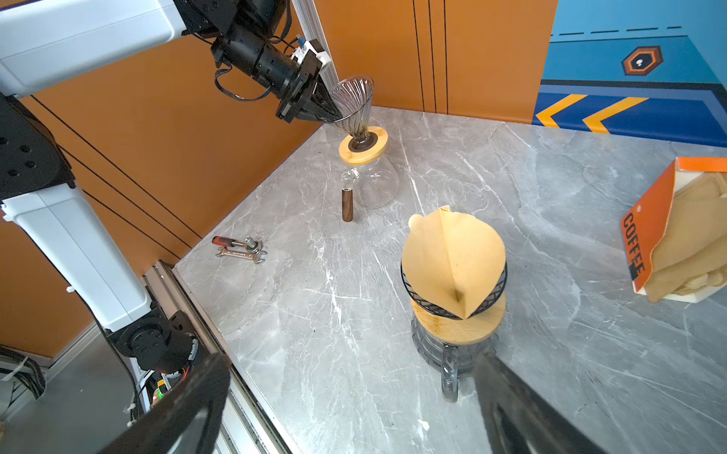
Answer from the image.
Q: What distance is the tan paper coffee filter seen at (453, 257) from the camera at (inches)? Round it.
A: 11 in or so.
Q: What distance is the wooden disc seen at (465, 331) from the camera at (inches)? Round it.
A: 10 in or so.
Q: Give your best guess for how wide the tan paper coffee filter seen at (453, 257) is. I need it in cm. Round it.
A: It's about 9 cm across.
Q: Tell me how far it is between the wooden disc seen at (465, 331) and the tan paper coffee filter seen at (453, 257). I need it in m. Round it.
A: ~0.07 m
